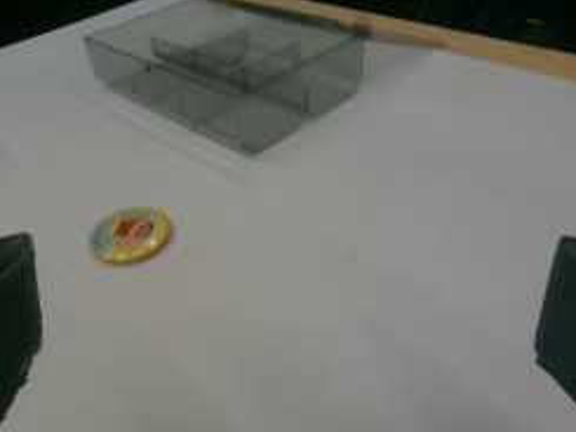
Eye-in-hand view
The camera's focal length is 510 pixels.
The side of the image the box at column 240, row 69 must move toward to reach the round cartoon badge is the left.
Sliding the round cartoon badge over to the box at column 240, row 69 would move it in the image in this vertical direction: up.
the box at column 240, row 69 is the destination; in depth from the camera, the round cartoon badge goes farther
